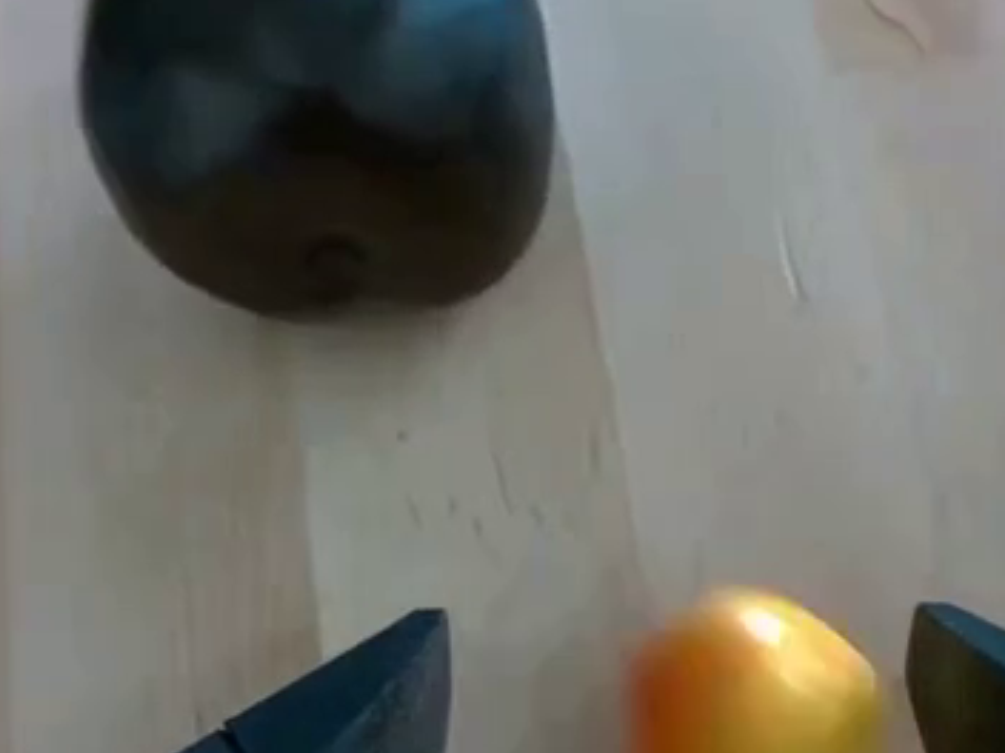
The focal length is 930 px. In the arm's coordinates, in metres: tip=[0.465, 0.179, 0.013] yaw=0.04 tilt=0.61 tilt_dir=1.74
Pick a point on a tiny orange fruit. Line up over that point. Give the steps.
Tiny orange fruit: at (755, 723)
Going straight down, the gripper lands at: (705, 661)
Error right in the image: about 0.006 m
Error up in the image: about -0.007 m
Image right, in the arm's axes = (cos(yaw), sin(yaw)) = (cos(0.04), sin(0.04)) = (0.999, 0.040)
Image up, in the arm's axes = (-sin(yaw), cos(yaw)) = (-0.040, 0.999)
Move = error right * image right + error up * image up = 0.006 * (0.999, 0.040) + (-0.007) * (-0.040, 0.999) = (0.006, -0.007) m
Target = tip + move = (0.465, 0.179) + (0.006, -0.007) = (0.471, 0.172) m
Distance to move = sqrt(0.006^2 + (-0.007)^2) = 0.009 m
Already lined up (within 0.02 m)? 0.009 < 0.02, so yes
